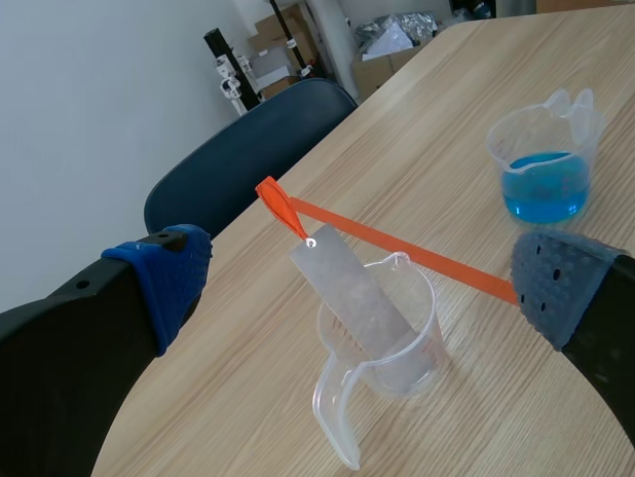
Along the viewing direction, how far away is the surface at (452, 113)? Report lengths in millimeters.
597 millimeters
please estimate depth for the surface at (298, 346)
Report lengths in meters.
0.414 meters
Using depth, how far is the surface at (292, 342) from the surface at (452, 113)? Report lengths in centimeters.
41.1 centimeters
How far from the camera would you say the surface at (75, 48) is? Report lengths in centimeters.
126.1 centimeters
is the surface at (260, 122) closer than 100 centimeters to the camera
yes
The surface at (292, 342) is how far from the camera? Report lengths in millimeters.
421 millimeters
